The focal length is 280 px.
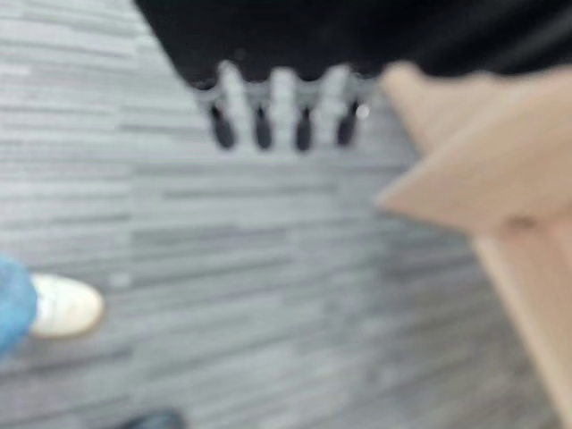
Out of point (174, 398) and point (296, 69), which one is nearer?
point (296, 69)

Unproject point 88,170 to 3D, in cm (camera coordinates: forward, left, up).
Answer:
(55.6, 40.2, 12.0)

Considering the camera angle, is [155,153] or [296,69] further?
[155,153]

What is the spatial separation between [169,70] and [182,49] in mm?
719

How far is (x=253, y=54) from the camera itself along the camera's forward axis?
71 mm

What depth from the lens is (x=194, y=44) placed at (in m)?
0.07

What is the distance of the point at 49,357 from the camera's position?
43.3cm

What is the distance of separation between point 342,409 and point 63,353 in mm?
469

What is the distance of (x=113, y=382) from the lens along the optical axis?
0.45 metres

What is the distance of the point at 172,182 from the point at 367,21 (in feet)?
1.85

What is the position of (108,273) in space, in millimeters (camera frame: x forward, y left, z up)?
(488, 319, -74)

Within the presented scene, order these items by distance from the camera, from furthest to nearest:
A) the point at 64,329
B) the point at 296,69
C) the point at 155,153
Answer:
the point at 155,153 → the point at 64,329 → the point at 296,69

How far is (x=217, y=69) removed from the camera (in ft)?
0.26

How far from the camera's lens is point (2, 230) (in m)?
0.51

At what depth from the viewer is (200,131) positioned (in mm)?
604

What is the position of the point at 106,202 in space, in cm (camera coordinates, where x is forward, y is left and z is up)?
(53.4, 35.2, 5.4)

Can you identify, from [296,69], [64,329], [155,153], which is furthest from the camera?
[155,153]

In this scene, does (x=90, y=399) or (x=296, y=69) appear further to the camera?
(x=90, y=399)

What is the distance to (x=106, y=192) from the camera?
0.54 m

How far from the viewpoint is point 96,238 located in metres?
0.51

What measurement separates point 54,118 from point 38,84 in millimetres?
110

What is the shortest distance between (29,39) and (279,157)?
66.8 centimetres

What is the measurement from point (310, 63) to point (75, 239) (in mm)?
590
